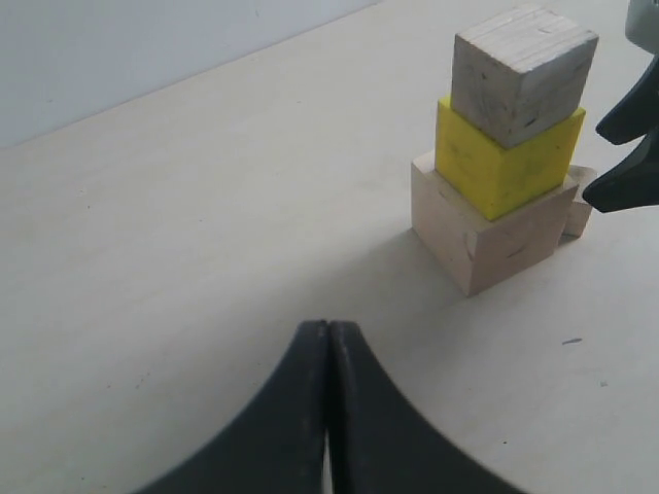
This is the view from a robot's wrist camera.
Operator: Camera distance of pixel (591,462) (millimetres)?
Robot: around 302 mm
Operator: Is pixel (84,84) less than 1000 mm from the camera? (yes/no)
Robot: yes
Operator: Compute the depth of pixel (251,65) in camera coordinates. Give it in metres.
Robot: around 0.614 m
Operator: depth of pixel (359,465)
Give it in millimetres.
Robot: around 64 mm
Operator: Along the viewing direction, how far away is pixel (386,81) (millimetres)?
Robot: around 559 mm
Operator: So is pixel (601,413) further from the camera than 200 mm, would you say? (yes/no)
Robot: yes
